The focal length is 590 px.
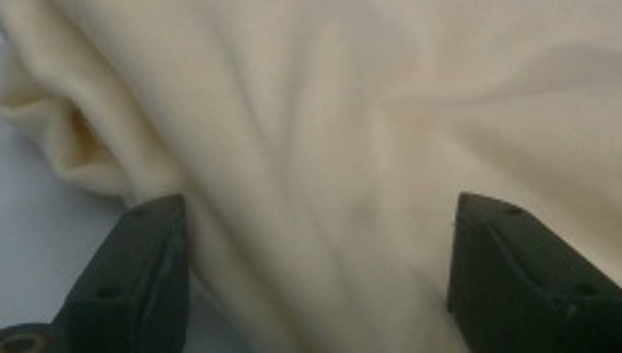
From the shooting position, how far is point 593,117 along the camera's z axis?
4.08 inches

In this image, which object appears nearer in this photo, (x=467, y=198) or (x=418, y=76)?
(x=467, y=198)

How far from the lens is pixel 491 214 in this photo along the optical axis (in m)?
0.087

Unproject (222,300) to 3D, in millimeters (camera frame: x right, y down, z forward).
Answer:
(-14, 19, 88)

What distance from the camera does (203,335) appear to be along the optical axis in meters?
0.119

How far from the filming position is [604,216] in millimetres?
98

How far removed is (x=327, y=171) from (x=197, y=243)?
0.023 metres

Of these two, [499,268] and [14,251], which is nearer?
[499,268]

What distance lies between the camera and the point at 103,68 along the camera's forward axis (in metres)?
0.090

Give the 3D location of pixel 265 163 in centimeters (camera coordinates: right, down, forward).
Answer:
(-0.7, -0.2, 8.2)

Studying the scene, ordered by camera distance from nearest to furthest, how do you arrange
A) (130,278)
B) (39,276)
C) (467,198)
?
(130,278)
(467,198)
(39,276)

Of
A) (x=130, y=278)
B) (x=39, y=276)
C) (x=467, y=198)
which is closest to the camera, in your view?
(x=130, y=278)

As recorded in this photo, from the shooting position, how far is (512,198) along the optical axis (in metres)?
0.103

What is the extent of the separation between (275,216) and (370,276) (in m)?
0.017

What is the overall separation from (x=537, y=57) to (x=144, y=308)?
10.6cm

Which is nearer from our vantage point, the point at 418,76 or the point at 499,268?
the point at 499,268

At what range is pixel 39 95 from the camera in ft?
0.326

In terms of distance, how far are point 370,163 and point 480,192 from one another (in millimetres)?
20

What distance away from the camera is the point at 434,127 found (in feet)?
0.352

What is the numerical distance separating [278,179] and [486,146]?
0.140ft

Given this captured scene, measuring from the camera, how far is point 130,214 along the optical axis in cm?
8.4

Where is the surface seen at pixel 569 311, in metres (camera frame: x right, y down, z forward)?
(0.029, 0.015, 0.068)

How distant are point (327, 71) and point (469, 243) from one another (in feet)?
0.124
